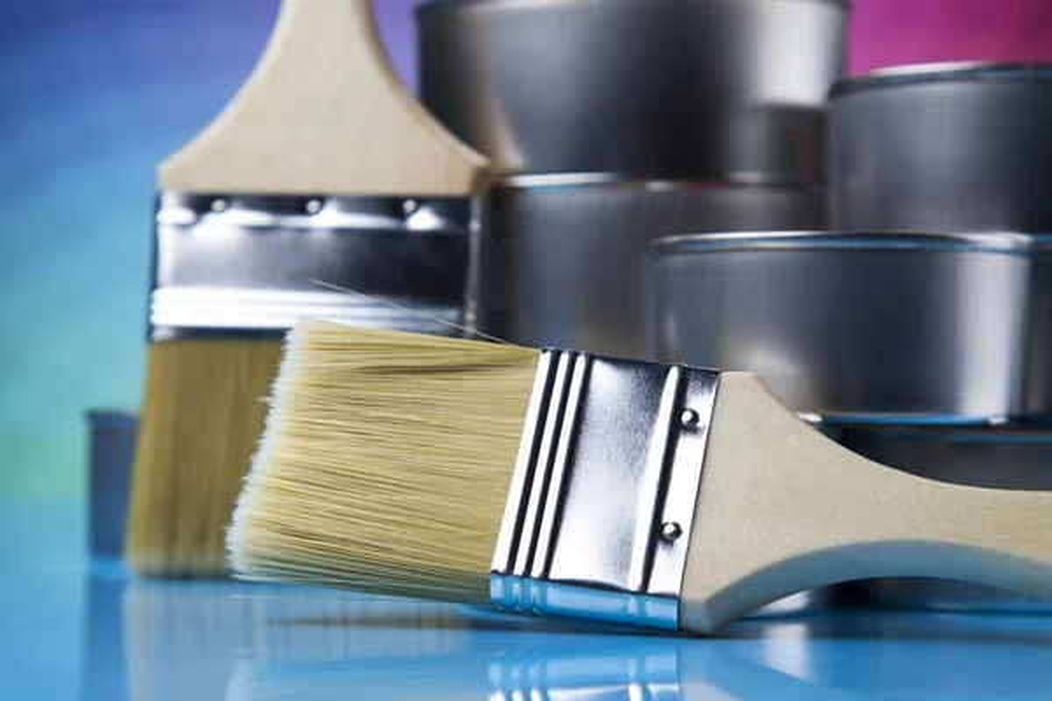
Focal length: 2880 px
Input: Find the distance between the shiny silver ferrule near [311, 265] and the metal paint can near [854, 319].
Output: 13.6 cm
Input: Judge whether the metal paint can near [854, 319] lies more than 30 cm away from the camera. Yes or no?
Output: yes
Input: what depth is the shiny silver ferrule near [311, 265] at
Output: 68.9 cm
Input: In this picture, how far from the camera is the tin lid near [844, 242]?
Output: 63.3 cm
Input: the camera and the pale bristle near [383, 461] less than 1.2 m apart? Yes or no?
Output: yes
